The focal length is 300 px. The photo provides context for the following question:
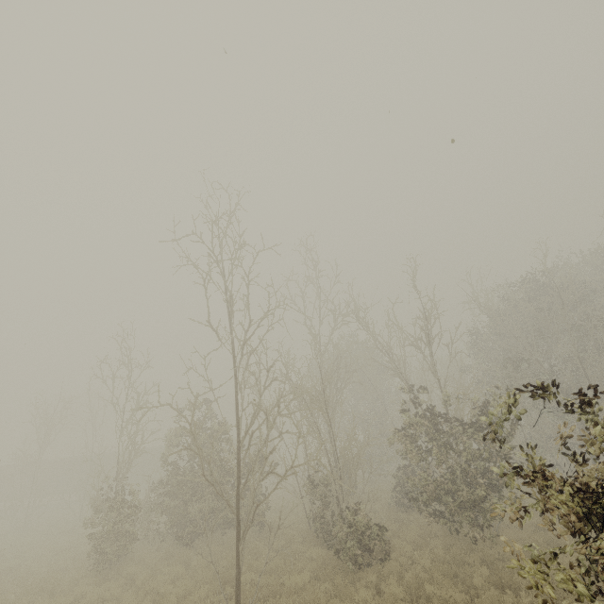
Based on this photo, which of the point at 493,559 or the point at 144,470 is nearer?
the point at 493,559

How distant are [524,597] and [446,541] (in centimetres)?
447

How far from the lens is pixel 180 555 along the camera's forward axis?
1334 cm

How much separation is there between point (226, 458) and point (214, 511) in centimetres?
246

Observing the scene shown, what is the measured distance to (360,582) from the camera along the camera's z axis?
961 centimetres

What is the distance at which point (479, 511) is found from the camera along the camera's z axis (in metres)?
10.9

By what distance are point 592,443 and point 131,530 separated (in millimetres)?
16945

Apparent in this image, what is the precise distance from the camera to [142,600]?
10.2m

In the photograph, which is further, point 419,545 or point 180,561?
point 180,561

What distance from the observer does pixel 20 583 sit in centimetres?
1296

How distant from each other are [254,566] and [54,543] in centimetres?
1538

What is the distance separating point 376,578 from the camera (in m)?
9.88

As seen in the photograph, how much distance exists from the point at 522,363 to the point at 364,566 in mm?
14153

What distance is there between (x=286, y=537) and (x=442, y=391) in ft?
32.9

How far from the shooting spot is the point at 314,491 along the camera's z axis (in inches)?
550

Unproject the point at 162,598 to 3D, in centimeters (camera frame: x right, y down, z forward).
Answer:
(-463, 988, 1005)

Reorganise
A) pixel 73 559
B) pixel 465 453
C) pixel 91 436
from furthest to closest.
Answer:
pixel 91 436 → pixel 73 559 → pixel 465 453

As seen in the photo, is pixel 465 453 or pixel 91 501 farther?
pixel 91 501

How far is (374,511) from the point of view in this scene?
11.6 meters

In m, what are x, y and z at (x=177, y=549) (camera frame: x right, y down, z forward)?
(-5.84, 11.66, 14.21)

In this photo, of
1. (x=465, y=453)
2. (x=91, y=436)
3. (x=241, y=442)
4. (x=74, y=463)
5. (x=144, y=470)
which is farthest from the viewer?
(x=91, y=436)

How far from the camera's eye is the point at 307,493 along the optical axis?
548 inches
